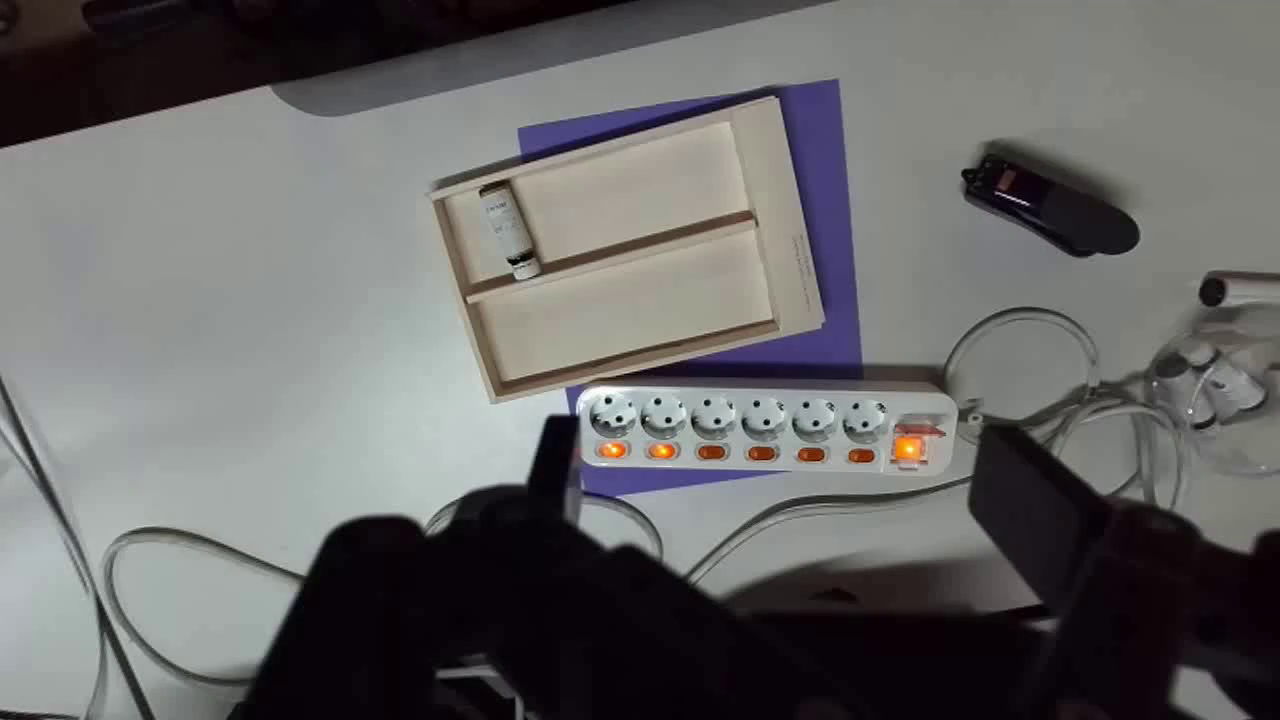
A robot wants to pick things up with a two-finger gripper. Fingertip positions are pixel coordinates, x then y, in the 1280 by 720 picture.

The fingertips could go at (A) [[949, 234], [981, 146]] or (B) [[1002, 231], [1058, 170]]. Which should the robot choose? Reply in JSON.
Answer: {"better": "B", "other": "off_balance"}

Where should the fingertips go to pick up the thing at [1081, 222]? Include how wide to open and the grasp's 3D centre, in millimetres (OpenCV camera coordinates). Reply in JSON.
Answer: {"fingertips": [[1021, 238], [1061, 173]], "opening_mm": 55, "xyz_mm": [311, -124, 576]}

